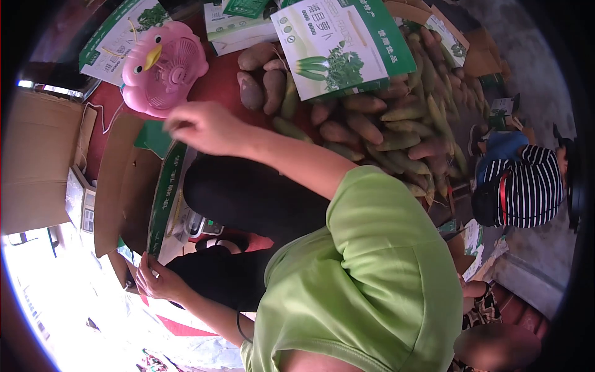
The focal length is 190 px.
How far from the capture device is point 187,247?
72.9 cm

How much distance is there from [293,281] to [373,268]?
119 millimetres

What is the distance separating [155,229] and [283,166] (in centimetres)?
27.2

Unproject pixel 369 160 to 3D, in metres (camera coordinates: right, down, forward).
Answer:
(0.312, -0.098, 0.720)

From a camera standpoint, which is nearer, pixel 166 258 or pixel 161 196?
pixel 161 196

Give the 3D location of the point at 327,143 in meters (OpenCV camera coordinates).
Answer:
(0.130, -0.153, 0.687)

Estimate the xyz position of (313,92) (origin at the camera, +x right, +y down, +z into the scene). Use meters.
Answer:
(0.060, -0.259, 0.487)

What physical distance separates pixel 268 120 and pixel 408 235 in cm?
62.7

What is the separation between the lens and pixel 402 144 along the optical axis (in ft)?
1.89

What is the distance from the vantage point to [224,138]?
0.23m

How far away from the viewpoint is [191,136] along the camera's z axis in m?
0.22

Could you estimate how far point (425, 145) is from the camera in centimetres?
54.5

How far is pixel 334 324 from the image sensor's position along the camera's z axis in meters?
0.14

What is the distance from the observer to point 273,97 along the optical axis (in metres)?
0.62

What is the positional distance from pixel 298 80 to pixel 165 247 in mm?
574

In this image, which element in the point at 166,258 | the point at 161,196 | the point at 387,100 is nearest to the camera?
the point at 161,196

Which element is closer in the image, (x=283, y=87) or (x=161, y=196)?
(x=161, y=196)

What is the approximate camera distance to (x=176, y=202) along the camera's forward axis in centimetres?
36.2

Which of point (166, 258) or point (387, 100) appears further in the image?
point (387, 100)

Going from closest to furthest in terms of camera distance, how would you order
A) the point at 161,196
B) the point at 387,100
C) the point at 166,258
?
the point at 161,196 < the point at 166,258 < the point at 387,100

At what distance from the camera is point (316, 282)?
201 millimetres

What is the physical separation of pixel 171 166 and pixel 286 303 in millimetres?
292

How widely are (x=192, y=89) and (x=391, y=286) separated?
83.4cm
